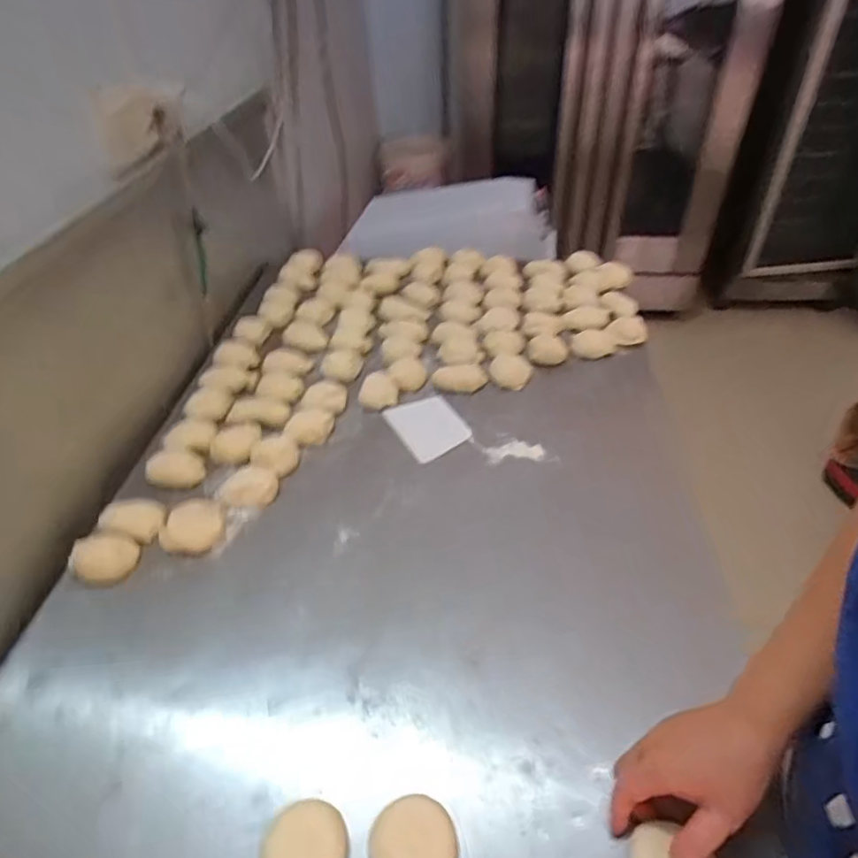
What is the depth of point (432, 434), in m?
0.873
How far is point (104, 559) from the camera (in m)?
0.677
